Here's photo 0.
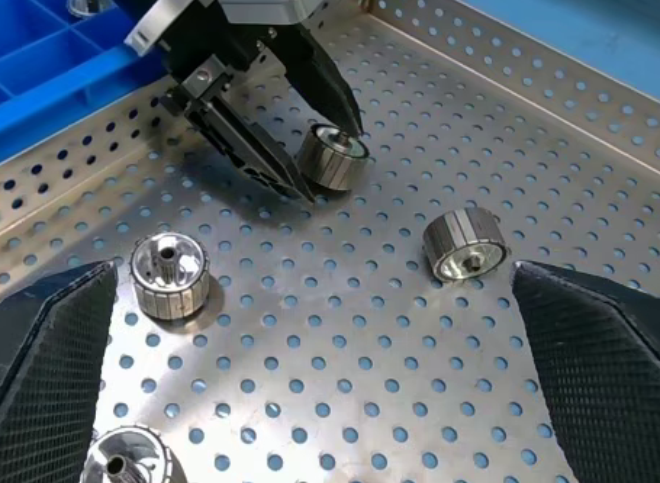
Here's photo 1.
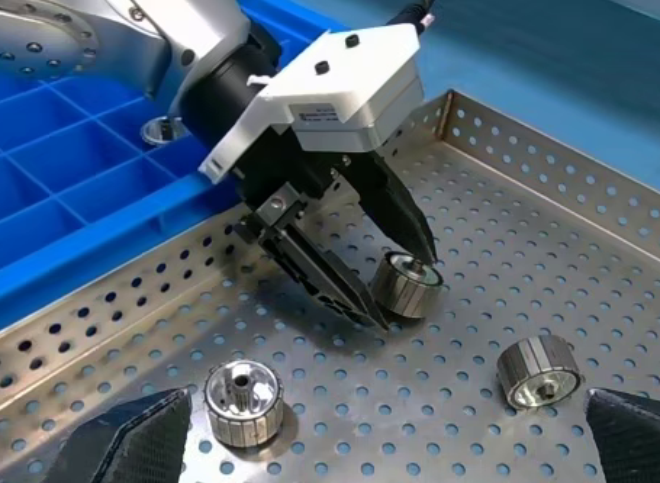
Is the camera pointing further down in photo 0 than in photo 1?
Yes
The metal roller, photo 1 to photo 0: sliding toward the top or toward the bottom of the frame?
Toward the top
